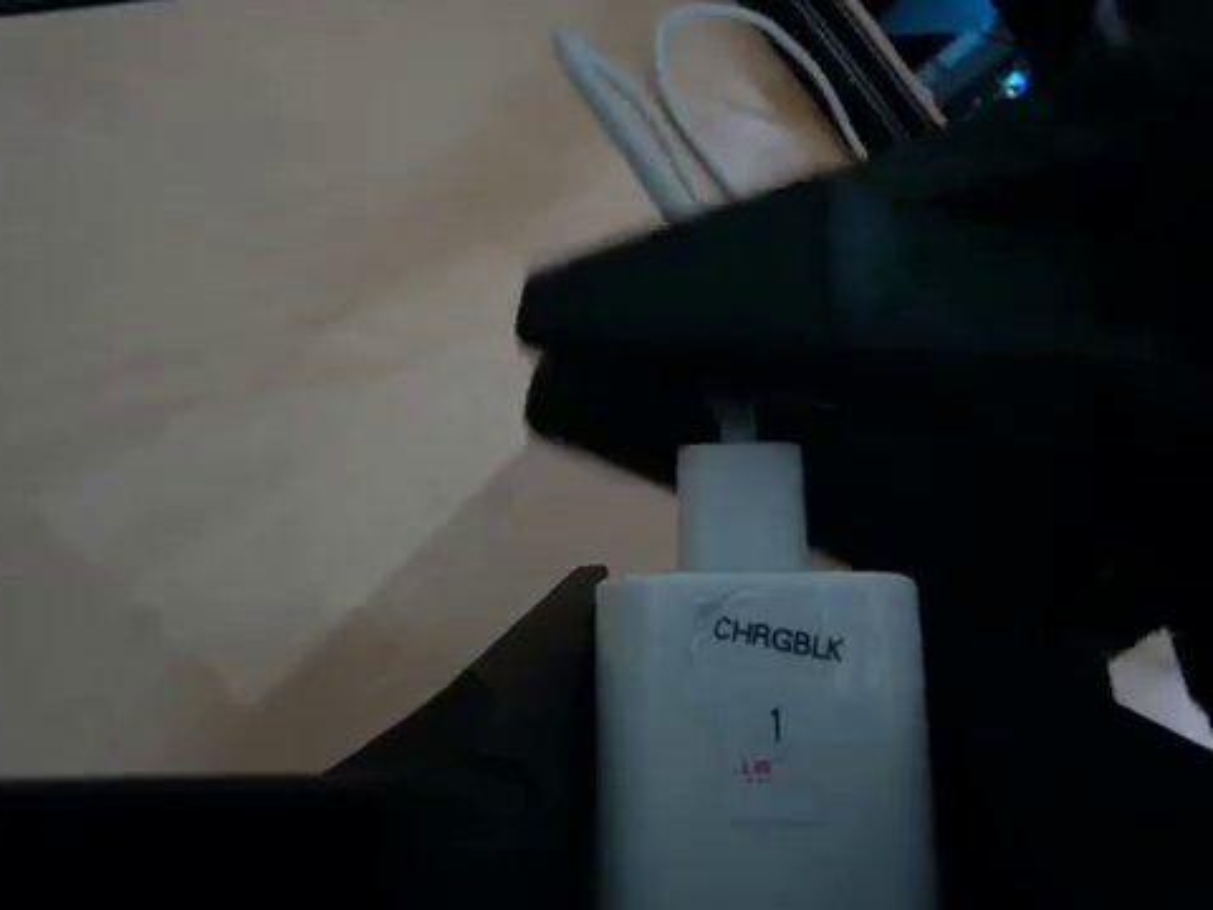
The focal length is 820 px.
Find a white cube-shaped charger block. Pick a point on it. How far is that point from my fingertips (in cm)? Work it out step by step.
Where the fingertips would meet: at (738, 597), depth ≈ 10.9 cm
White cube-shaped charger block: at (764, 736), depth ≈ 6.9 cm
Ahead = object depth - fingertip depth = 6.9 - 10.9 = -4.0 cm
Right of the fingertips ≈ -0.2 cm
Down from the fingertips ≈ 0.5 cm
Distance = √(ahead² + right² + down²) = √((-4.0)² + (-0.2)² + 0.5²) = 4.0 cm
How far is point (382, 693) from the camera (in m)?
0.12
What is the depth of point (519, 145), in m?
0.20
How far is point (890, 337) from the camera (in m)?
0.08
